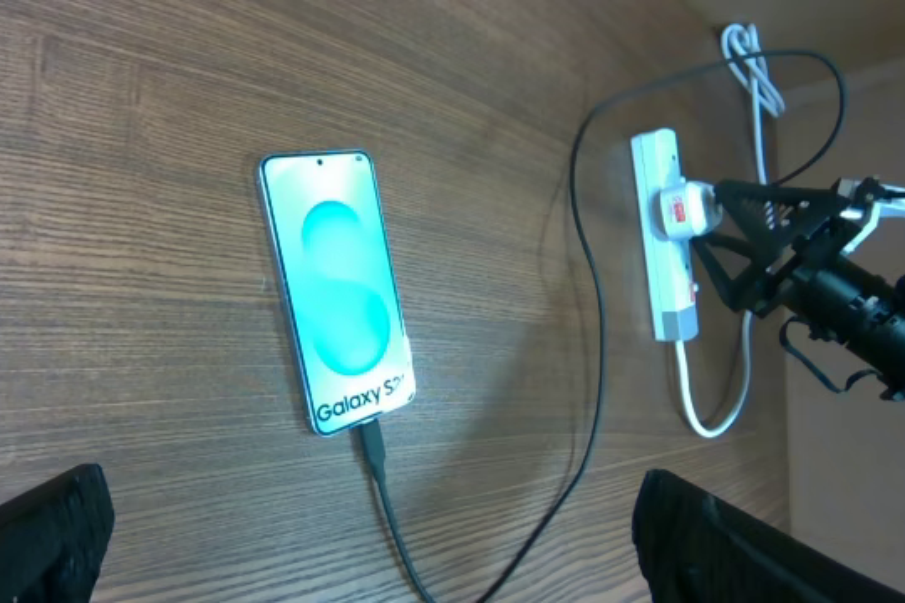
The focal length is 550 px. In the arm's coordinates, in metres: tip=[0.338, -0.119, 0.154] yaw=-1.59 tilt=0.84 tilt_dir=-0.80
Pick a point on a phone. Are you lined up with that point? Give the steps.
Phone: at (319, 185)
Spot straight below the gripper: (130, 411)
Offset right in the picture ≈ 0.084 m
Offset up in the picture ≈ 0.113 m
Picture right, in the arm's axes = (cos(yaw), sin(yaw)) = (cos(-1.59), sin(-1.59)) = (-0.019, -1.000)
Picture up, in the arm's axes = (-sin(yaw), cos(yaw)) = (1.000, -0.019)
Move = offset right * picture right + offset up * picture up = 0.084 * (-0.019, -1.000) + 0.113 * (1.000, -0.019) = (0.111, -0.086) m
Target = tip + move = (0.338, -0.119) + (0.111, -0.086) = (0.449, -0.205) m
Distance to move = sqrt(0.111^2 + (-0.086)^2) = 0.140 m
Lined up (within 0.02 m)? 0.140 >= 0.02, so no
